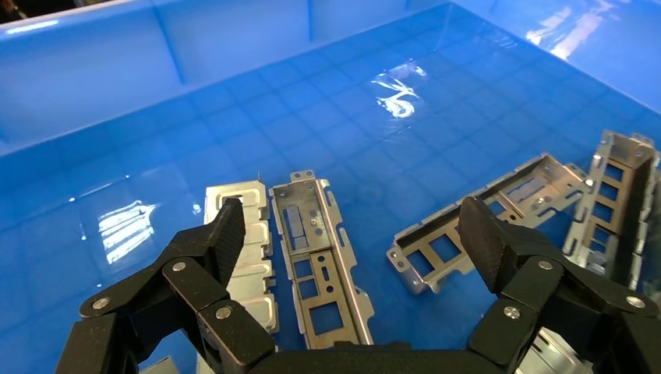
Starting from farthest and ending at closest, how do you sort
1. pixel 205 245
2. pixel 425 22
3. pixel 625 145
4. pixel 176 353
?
pixel 425 22 → pixel 625 145 → pixel 176 353 → pixel 205 245

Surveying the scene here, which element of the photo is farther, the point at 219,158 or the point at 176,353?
the point at 219,158

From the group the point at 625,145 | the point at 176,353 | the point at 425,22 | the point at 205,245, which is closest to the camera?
the point at 205,245

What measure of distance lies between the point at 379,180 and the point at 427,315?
9.1cm

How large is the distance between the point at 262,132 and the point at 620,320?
0.22 metres

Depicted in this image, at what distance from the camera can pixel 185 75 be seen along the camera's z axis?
0.890ft

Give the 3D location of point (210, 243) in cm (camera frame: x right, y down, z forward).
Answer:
(-4.2, 1.8, 11.8)

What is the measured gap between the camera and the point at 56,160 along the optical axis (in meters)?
0.23

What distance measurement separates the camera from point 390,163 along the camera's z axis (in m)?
0.24

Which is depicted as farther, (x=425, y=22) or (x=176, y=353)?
(x=425, y=22)

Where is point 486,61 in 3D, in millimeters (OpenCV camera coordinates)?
(145, -121, 314)

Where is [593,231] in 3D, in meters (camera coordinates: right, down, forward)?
(0.154, 0.024, 0.198)

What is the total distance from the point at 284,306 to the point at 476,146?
0.18 m

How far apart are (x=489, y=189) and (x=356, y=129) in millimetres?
104

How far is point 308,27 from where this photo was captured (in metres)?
0.31

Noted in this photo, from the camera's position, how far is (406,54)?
0.32 m

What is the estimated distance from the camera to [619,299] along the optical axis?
0.09m

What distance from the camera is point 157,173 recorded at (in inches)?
9.03

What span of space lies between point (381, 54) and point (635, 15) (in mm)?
199

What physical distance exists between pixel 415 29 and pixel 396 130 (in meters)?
0.15

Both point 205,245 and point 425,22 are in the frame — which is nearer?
point 205,245

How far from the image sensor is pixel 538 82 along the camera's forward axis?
0.974ft

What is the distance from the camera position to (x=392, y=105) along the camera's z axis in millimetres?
275
